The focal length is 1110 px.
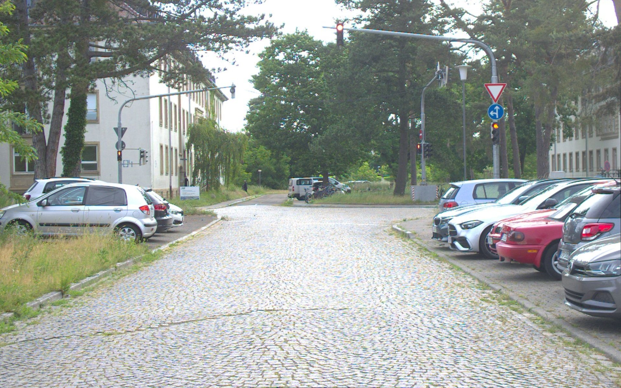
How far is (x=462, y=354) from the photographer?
9694 mm

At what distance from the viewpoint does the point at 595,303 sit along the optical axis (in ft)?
36.3

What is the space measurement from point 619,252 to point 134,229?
1617cm

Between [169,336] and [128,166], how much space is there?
64626mm

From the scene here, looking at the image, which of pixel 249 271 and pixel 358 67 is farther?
pixel 358 67

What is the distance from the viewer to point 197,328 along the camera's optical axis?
37.5 feet

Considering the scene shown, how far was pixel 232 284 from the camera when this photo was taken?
16169 mm

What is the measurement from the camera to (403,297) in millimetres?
14379

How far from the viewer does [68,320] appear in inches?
501

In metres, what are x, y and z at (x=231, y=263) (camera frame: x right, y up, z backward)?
(-1.42, -1.35, -20.40)

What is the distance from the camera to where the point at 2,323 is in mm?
12152

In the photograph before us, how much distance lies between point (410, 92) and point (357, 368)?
6286 cm

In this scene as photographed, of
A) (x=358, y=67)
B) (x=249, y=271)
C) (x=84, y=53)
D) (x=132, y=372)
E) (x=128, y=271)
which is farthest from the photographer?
(x=358, y=67)

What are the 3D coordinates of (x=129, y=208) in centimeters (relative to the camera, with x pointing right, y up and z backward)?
(-412, -41, -2550)

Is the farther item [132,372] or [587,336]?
[587,336]

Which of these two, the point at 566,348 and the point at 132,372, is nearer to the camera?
the point at 132,372

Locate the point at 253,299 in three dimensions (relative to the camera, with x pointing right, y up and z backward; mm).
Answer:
(-701, -1382, -14069)

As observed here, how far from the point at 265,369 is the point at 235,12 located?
3818 cm

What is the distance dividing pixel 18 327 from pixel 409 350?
4715mm

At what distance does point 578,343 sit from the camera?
1069 centimetres

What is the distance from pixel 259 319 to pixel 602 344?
3.62m

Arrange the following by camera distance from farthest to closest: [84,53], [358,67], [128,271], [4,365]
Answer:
[358,67]
[84,53]
[128,271]
[4,365]

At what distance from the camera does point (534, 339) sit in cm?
1080
